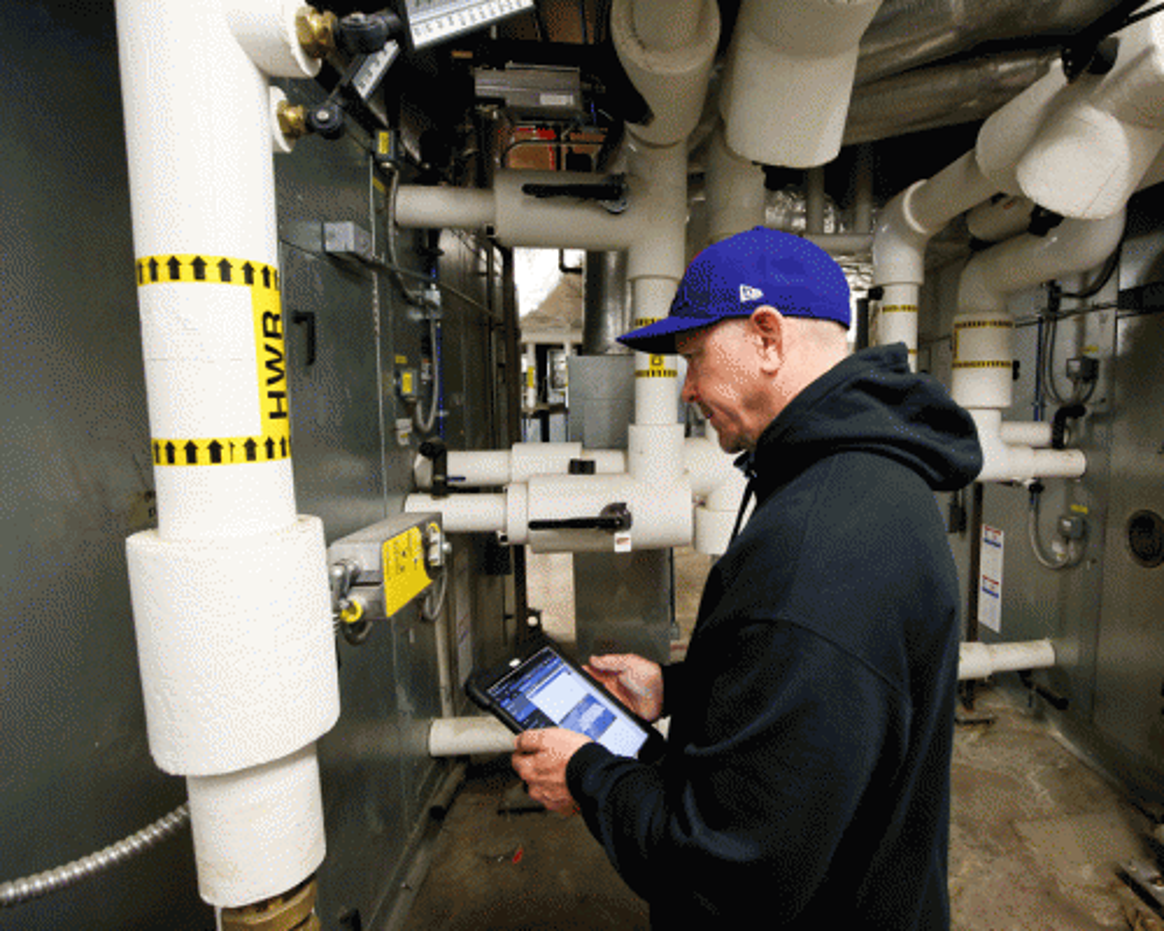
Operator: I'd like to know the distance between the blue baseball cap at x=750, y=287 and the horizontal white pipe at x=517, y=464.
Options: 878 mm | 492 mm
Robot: 878 mm
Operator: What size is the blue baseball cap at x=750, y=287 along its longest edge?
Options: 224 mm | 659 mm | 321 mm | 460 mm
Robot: 224 mm
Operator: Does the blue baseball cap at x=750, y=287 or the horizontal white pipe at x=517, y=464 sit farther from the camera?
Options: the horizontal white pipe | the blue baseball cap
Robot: the horizontal white pipe
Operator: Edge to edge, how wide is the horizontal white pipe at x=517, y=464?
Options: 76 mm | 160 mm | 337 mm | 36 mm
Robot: 76 mm
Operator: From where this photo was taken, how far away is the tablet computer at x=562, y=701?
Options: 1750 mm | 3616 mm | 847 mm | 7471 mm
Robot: 847 mm
